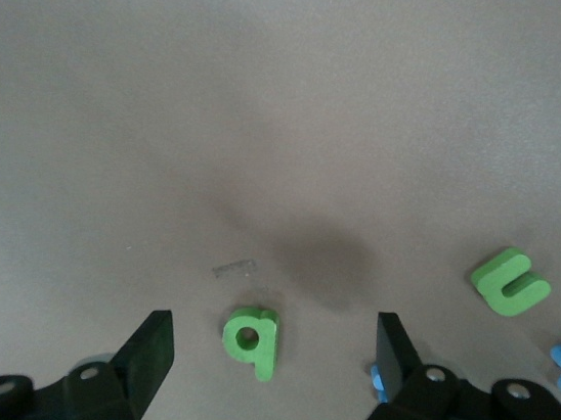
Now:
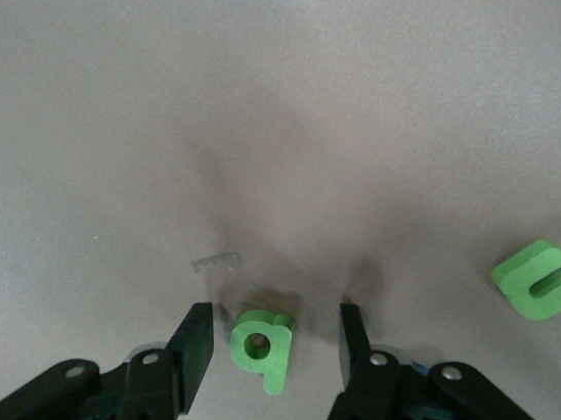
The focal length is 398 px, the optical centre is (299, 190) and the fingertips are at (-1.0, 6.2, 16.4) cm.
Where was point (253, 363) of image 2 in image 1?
[245, 354]
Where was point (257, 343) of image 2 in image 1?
[247, 336]
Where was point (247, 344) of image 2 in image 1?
[238, 338]
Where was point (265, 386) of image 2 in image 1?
[257, 374]
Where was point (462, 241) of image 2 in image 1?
[444, 249]
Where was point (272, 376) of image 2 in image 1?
[262, 365]
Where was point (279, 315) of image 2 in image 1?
[266, 310]
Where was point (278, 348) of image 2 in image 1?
[266, 340]
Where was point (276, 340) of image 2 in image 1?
[264, 333]
